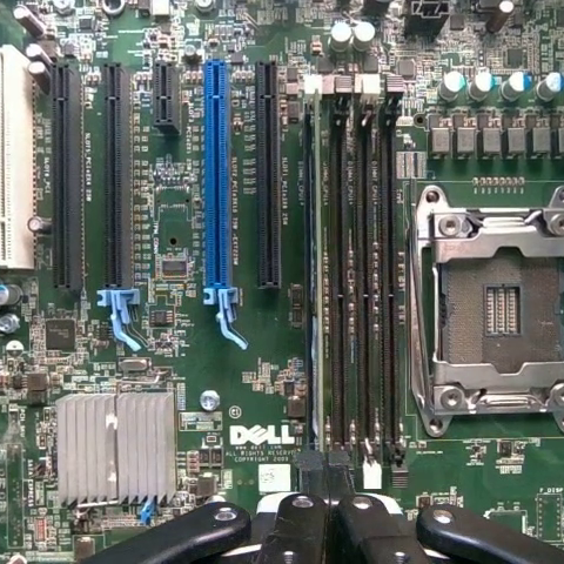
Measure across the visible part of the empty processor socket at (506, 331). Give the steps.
Actual size ≈ 8.4 cm
Opposite edges: (503, 208), (509, 413)
Apparent size = √((509 − 503)² + (413 − 208)²) = 205 px
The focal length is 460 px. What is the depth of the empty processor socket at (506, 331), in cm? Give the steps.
Distance from the camera = focal length × actual size ÷ apparent size = 460 × 8.4 ÷ 205 = 18.8 cm
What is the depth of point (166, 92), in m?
0.185
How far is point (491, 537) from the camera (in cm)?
8.2
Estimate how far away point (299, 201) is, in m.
0.194
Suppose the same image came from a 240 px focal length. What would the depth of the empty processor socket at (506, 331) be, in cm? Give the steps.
Distance from the camera = focal length × actual size ÷ apparent size = 240 × 8.4 ÷ 205 = 9.8 cm
